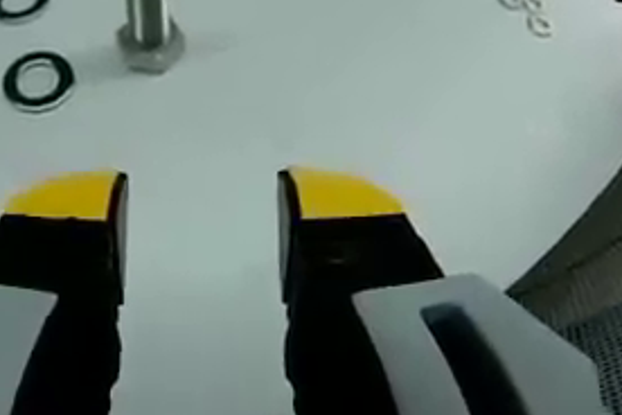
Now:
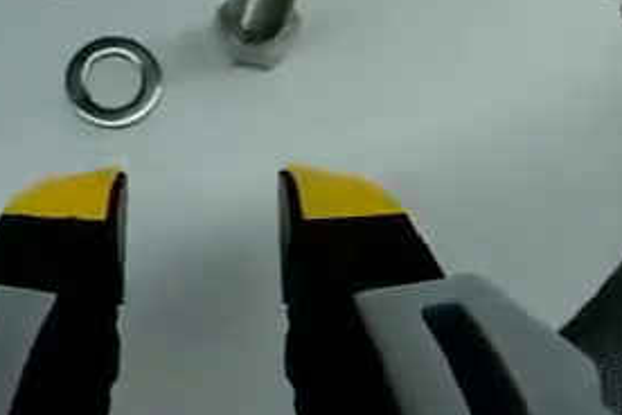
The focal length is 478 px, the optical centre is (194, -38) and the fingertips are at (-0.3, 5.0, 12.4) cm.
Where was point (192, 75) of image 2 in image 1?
[98, 77]
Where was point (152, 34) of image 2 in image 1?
[69, 49]
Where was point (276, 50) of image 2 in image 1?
[164, 58]
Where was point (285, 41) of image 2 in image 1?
[172, 51]
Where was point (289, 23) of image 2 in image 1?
[169, 31]
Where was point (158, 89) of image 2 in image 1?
[71, 87]
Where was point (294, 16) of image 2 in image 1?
[172, 25]
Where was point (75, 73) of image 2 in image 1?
[10, 77]
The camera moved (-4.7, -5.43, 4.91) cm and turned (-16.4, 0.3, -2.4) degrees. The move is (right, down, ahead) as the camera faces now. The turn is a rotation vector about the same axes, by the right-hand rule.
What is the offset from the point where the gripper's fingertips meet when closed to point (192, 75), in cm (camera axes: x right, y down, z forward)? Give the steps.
In image 1: (98, 77)
Lens distortion: small
Without the rotation = (98, 77) rotated by (16.4, -0.3, 2.4) degrees = (96, -66)
Parallax in y = -66 − 75 = -141 px
Pixels from centre = -66 − (-38) = -28 px
Depth = (focal length × move down − pixels from centre × move ahead) / parallax = (478 × (-5.43) − (-28) × 4.91) / (-141) = (-2595.54 − (-137.48)) / (-141) = -2458.06 / (-141) = 17.4 cm
Right of the camera = (x − centre x) × depth / focal length = (192 − 194) × 17.4 / 478 = -0.1 cm
Down from the camera = (y − centre y) × depth / focal length = (75 − (-38)) × 17.4 / 478 = 4.1 cm
Offset = (right, down, depth) − fingertips = (-0.1, 4.1, 17.4) − (-0.3, 5.0, 12.4) = (0.2, -0.9, 5.0) cm
Between the fingers? no
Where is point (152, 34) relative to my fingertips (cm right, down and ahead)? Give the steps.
In image 1: (69, 49)
Lens distortion: small
Without the rotation = (69, 49) rotated by (16.4, -0.3, 2.4) degrees = (67, -94)
Parallax in y = -94 − 34 = -128 px
Pixels from centre = -94 − (-38) = -56 px
Depth = (focal length × move down − pixels from centre × move ahead) / parallax = (478 × (-5.43) − (-56) × 4.91) / (-128) = (-2595.54 − (-274.96)) / (-128) = -2320.58 / (-128) = 18.1 cm
Right of the camera = (x − centre x) × depth / focal length = (152 − 194) × 18.1 / 478 = -1.6 cm
Down from the camera = (y − centre y) × depth / focal length = (34 − (-38)) × 18.1 / 478 = 2.7 cm
Offset = (right, down, depth) − fingertips = (-1.6, 2.7, 18.1) − (-0.3, 5.0, 12.4) = (-1.3, -2.3, 5.7) cm
Between the fingers? no
